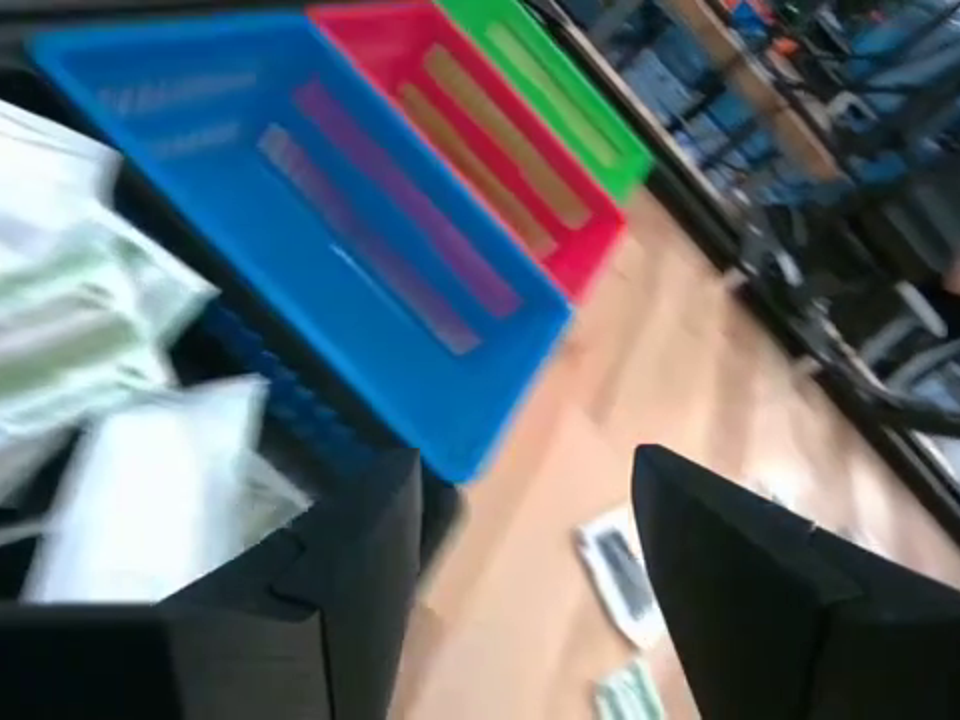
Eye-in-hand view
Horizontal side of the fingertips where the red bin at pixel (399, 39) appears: left
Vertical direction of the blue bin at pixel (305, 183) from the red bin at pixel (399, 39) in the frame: down
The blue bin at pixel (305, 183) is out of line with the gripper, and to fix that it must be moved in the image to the right.
